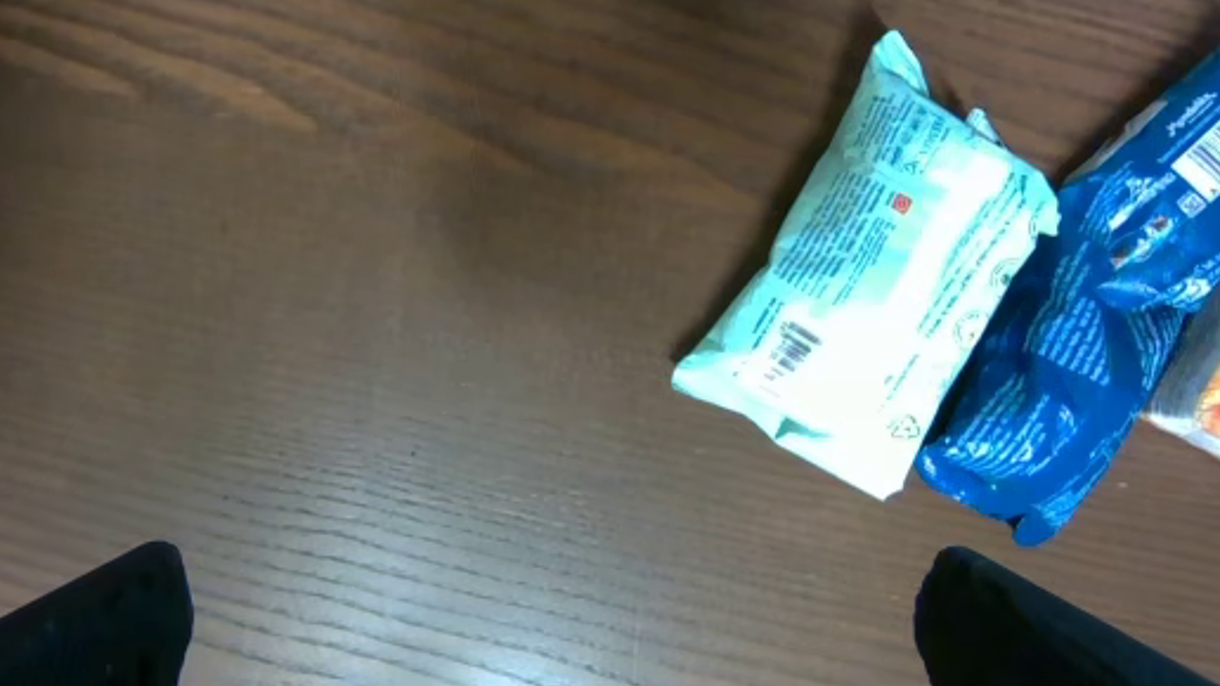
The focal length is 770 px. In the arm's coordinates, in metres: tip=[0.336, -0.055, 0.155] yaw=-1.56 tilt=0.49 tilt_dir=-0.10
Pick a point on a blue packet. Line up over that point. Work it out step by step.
Blue packet: at (1188, 185)
Going straight down, the gripper lands at: (516, 431)
Offset right in the image ≈ 0.214 m
Offset up in the image ≈ 0.084 m
Image right, in the arm's axes = (cos(yaw), sin(yaw)) = (cos(-1.56), sin(-1.56)) = (0.011, -1.000)
Image up, in the arm's axes = (-sin(yaw), cos(yaw)) = (1.000, 0.011)
Move = offset right × image right + offset up × image up = 0.214 × (0.011, -1.000) + 0.084 × (1.000, 0.011) = (0.086, -0.213) m
New position = tip + move = (0.336, -0.055) + (0.086, -0.213) = (0.422, -0.268) m
Length of the move = √(0.086² + (-0.213)²) = 0.230 m
Lined up before moving (within 0.02 m)? 0.230 ≥ 0.02, so no
